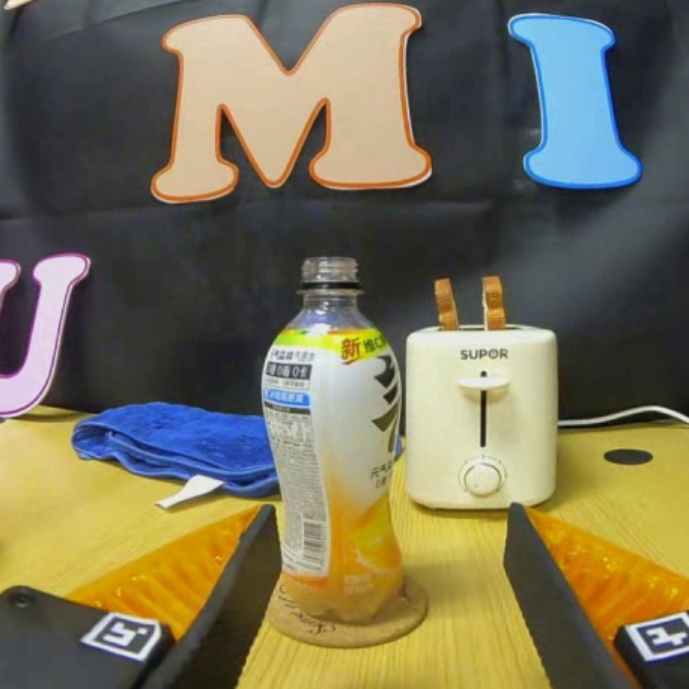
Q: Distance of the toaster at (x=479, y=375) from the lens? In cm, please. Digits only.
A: 31.5
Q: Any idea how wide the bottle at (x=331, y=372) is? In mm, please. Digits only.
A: 50
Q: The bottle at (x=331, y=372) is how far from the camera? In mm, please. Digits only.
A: 173
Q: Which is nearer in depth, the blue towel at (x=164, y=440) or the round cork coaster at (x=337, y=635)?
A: round cork coaster
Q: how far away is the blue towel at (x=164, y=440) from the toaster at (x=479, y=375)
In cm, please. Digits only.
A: 30.8
